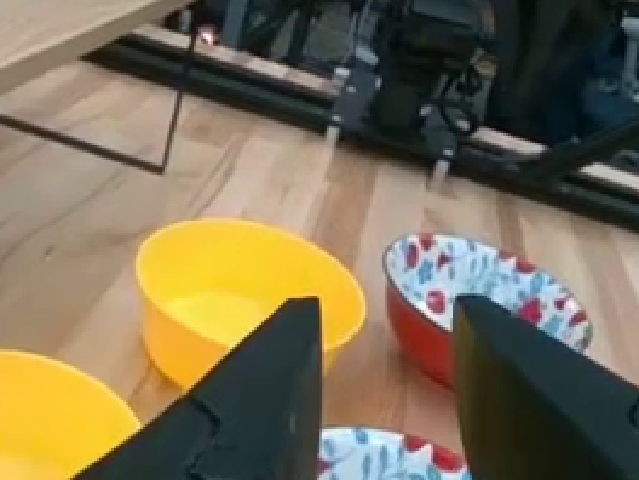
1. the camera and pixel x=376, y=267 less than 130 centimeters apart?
Yes
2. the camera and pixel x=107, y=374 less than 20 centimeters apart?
No
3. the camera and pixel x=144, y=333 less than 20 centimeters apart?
No
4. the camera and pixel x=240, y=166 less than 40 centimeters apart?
No
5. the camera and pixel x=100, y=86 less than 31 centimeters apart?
No
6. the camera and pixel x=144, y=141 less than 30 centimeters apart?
No
